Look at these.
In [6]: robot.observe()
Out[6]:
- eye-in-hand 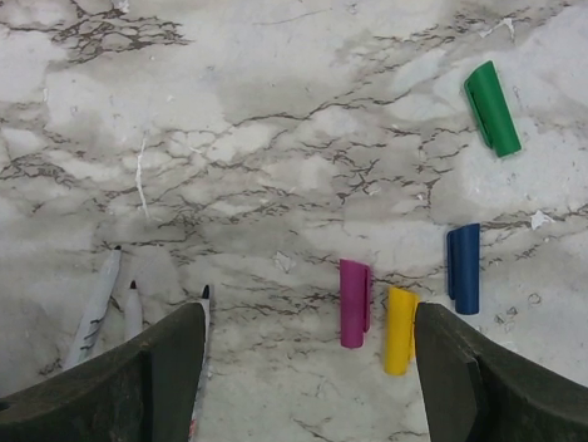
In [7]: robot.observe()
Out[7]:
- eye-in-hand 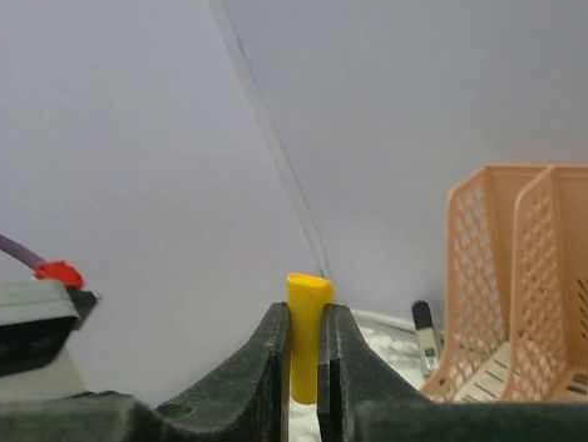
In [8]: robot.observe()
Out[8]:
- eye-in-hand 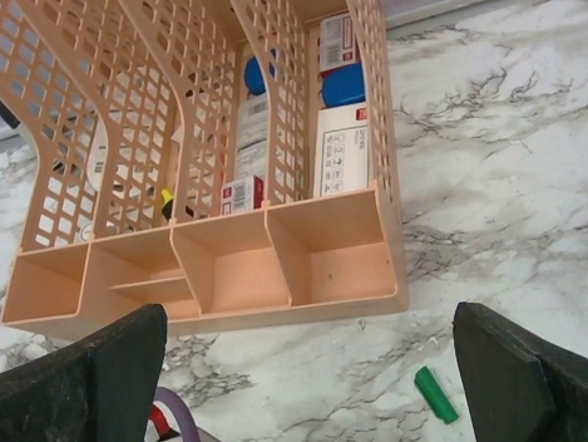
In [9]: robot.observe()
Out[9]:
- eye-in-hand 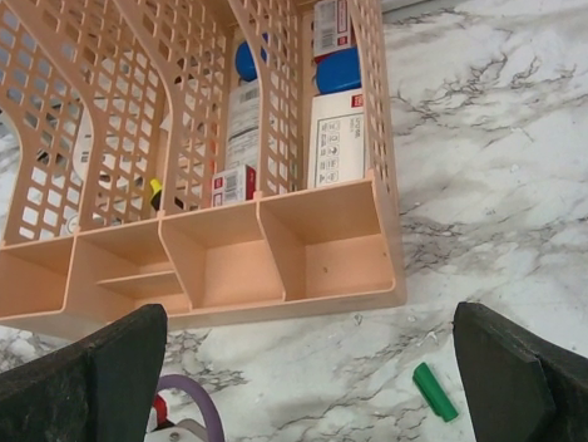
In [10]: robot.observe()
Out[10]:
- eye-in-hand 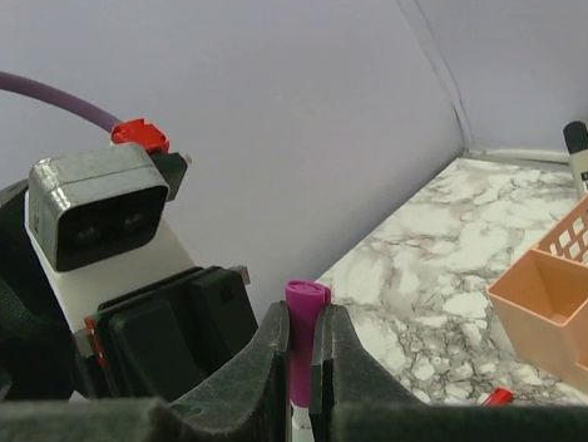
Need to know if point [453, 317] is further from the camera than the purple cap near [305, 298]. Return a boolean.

True

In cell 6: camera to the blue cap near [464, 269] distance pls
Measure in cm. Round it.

22 centimetres.

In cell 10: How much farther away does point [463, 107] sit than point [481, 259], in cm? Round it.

22 centimetres.

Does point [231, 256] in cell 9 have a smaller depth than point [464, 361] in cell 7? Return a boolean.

True

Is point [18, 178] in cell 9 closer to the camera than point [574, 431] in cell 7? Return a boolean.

False

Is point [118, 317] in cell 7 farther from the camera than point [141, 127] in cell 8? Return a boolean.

True

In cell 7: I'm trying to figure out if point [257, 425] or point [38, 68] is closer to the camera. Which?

Point [257, 425].

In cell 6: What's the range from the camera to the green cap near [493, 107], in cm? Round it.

22 centimetres.

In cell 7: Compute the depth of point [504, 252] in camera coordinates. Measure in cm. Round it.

59 centimetres.

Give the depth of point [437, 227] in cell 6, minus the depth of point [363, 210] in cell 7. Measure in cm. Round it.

-54 centimetres.

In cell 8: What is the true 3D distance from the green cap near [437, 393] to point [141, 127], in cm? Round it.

37 centimetres.

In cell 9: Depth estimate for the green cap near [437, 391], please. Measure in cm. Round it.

32 centimetres.

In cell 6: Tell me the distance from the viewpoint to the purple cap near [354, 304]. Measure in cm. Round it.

23 centimetres.

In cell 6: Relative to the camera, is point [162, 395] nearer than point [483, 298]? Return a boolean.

True

